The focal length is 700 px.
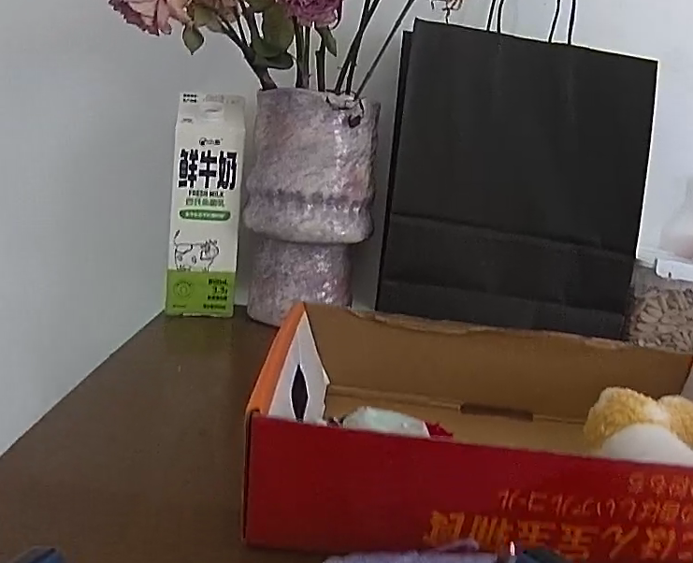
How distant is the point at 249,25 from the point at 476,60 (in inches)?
8.77

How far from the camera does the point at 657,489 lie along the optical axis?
301 millimetres

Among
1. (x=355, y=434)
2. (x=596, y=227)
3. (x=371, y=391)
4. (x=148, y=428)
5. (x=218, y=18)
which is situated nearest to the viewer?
(x=355, y=434)

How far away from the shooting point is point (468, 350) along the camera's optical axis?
1.725 feet

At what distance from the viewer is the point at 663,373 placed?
523mm

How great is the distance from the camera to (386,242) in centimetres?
69.7

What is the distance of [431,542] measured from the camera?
0.312m

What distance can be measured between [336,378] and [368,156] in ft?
0.847

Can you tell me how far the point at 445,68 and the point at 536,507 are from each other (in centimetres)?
47.9

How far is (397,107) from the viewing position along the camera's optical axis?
0.688 metres

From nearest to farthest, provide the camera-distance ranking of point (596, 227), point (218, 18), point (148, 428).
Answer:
point (148, 428)
point (218, 18)
point (596, 227)

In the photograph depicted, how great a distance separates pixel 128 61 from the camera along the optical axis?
2.536ft

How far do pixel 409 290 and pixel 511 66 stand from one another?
0.249 m

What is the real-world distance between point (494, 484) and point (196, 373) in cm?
31.9

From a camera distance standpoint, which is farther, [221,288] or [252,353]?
[221,288]

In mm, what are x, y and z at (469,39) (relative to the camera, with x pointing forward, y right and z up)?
(664, 124, 243)

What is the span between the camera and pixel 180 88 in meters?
0.777

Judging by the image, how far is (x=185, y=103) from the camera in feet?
2.295

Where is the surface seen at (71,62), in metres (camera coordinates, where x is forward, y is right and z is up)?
(0.776, -0.325, 0.276)

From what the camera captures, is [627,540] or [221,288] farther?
[221,288]

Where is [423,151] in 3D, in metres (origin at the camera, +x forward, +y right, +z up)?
(0.675, 0.075, 0.128)

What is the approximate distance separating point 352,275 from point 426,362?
0.731 ft

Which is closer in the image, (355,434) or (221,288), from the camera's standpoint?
(355,434)
